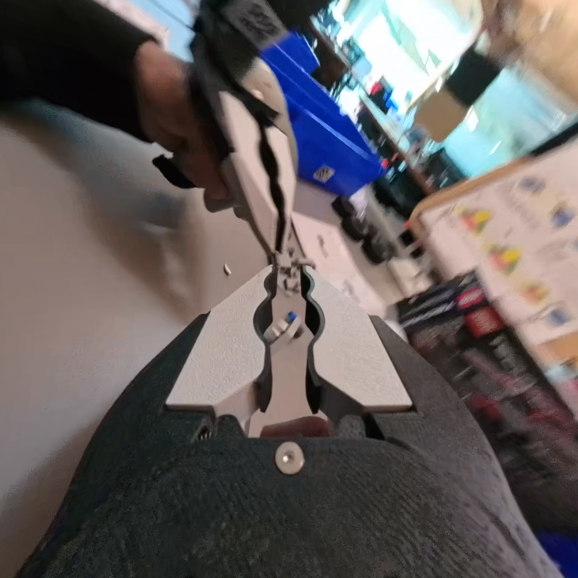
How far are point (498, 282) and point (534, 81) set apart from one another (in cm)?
682.2

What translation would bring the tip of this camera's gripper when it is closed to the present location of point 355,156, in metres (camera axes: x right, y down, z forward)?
(0.128, -0.240, 0.312)

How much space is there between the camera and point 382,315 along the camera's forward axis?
37.9cm

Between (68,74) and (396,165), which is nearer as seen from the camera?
(68,74)

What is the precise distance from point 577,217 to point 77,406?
668mm

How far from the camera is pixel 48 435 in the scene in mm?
123

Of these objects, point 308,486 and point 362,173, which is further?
point 362,173

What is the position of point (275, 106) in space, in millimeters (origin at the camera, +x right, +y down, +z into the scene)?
(-10, -143, 190)

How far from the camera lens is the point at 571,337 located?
361 mm

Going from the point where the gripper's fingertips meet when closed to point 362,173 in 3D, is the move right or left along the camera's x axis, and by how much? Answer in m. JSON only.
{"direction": "right", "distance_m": 0.157}

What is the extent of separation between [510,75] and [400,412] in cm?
730.1

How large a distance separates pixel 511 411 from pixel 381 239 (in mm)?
417

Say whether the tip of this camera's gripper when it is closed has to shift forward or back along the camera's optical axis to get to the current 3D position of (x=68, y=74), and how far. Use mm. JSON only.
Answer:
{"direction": "forward", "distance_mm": 20}

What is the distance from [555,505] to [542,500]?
0.033 ft

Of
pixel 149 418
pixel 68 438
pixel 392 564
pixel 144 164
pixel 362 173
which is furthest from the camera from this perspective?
pixel 362 173

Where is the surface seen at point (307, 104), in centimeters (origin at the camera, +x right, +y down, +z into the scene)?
(4.1, -42.1, 55.2)

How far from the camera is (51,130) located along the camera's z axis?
20.2 cm

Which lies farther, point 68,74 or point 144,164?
point 144,164

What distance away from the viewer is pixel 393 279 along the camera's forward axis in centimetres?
52.7

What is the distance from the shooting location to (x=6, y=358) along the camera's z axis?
0.126 metres

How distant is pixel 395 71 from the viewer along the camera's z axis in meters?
4.771

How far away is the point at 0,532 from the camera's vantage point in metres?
0.102

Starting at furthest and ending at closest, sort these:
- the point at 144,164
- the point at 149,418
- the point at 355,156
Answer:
the point at 355,156 > the point at 144,164 > the point at 149,418

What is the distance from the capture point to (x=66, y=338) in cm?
14.5

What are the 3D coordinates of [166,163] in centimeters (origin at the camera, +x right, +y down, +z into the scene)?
(-11.2, -11.4, 22.1)

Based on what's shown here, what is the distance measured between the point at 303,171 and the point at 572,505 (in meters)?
0.578

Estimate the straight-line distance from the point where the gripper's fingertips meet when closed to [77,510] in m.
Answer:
0.127
